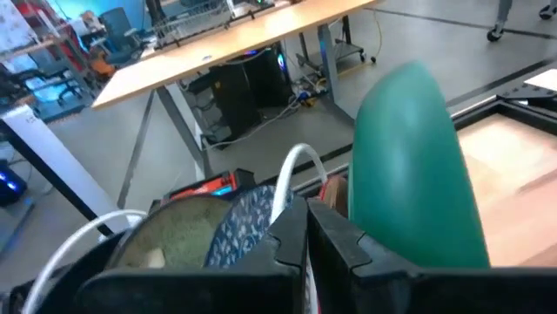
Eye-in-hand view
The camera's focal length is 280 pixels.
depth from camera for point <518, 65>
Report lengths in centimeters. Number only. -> 209.1
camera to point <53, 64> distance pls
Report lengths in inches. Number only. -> 166.9
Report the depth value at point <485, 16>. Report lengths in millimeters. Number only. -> 2967
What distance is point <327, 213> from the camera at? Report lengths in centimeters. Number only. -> 8.8
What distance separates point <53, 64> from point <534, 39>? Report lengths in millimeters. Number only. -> 5906
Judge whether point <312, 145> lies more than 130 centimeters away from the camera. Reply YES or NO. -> YES
